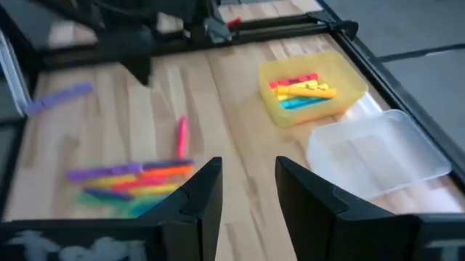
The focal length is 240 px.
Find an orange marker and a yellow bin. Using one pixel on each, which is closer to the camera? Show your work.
Orange marker: pixel (183, 170), depth ≈ 40.1 cm
Yellow bin: pixel (327, 64), depth ≈ 52.8 cm
Comparison: 40.1 < 52.8
Closer to the camera: orange marker
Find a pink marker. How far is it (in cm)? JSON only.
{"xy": [183, 120], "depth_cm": 45.8}
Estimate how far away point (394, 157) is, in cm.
43.5
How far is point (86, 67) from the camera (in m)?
0.542
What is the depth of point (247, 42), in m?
0.608
